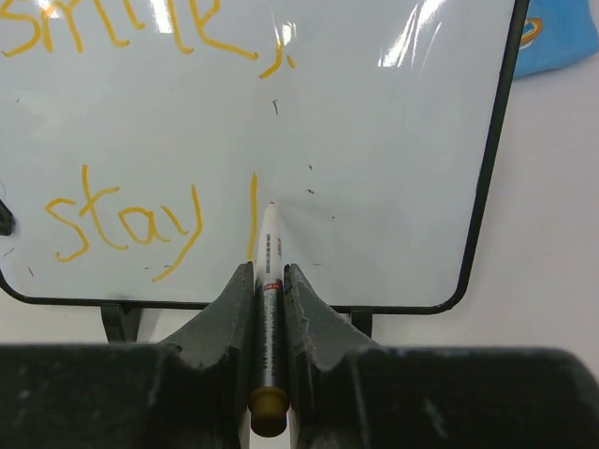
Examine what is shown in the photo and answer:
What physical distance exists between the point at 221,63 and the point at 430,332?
220 millimetres

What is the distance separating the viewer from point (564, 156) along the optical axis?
0.356 metres

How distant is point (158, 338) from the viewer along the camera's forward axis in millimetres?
279

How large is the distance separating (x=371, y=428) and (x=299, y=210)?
20.2 centimetres

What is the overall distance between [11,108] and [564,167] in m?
0.405

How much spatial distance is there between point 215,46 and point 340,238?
0.124 metres

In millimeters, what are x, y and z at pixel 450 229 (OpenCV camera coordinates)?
(85, 3, 234)

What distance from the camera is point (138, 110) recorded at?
210 mm

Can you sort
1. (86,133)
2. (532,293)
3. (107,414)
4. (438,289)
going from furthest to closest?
(532,293), (438,289), (86,133), (107,414)

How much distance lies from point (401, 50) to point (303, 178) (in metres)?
0.079

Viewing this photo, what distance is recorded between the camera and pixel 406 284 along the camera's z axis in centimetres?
25.2

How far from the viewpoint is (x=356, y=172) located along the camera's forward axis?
0.222 m

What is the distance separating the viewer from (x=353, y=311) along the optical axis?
0.259 metres

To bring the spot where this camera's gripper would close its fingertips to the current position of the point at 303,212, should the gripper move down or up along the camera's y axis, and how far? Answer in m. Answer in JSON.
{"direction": "up", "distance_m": 0.024}

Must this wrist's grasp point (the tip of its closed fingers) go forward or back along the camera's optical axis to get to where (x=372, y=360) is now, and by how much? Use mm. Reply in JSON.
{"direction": "back", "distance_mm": 115}

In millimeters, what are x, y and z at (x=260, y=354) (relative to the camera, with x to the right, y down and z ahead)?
(-10, 32, 97)

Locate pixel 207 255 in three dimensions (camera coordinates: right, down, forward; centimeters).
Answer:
(-5.8, 2.0, 25.0)

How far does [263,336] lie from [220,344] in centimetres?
2.8

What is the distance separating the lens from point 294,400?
0.264ft

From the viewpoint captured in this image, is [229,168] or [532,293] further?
[532,293]

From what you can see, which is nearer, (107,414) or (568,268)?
(107,414)

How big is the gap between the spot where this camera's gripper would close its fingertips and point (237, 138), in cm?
9.5

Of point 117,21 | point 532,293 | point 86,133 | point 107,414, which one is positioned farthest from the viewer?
point 532,293

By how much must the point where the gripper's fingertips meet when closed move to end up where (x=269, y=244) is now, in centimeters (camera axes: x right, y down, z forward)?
(-0.1, -0.9, 1.0)

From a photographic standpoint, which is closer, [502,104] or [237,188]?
[502,104]

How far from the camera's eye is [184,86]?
20.4 centimetres

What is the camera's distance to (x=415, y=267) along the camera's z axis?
24.6cm
